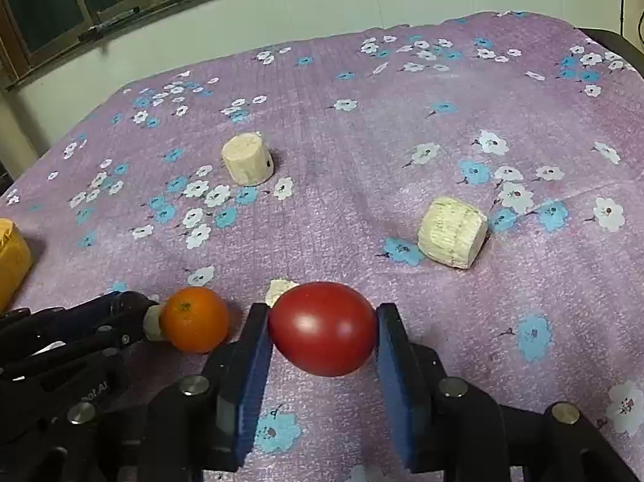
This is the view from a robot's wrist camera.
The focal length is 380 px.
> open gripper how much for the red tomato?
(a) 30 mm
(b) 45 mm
a
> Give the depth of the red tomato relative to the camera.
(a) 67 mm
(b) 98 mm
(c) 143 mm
b
